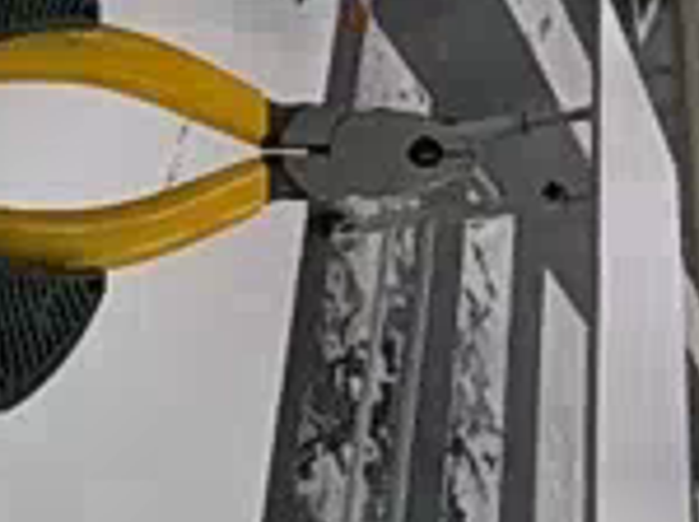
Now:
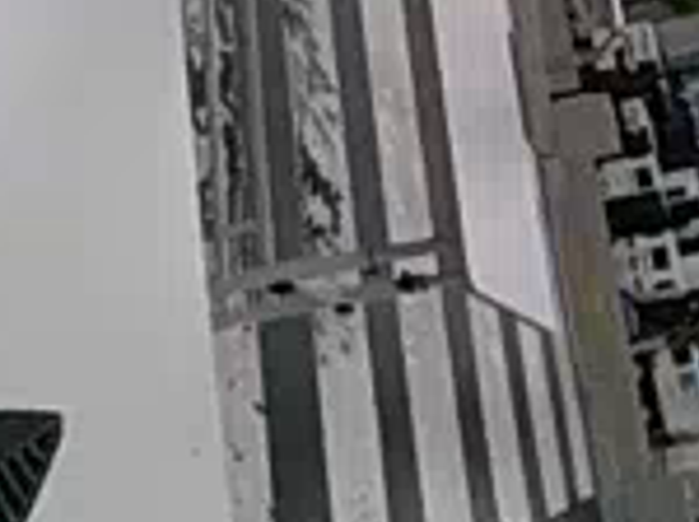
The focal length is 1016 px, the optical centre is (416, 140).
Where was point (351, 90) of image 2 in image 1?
[517, 432]
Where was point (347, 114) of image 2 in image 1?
[508, 457]
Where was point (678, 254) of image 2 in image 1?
out of view
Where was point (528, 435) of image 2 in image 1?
out of view
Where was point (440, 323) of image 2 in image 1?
out of view
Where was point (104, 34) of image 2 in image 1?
out of view
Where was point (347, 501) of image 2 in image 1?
out of view
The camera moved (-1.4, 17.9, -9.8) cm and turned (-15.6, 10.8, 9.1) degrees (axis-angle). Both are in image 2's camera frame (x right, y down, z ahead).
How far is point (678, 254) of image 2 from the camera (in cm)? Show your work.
Same point in image 1: out of view, so can't triangulate
Estimated depth: about 970.3 cm
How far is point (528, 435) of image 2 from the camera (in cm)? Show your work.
Same point in image 1: out of view, so can't triangulate
Estimated depth: about 490.2 cm
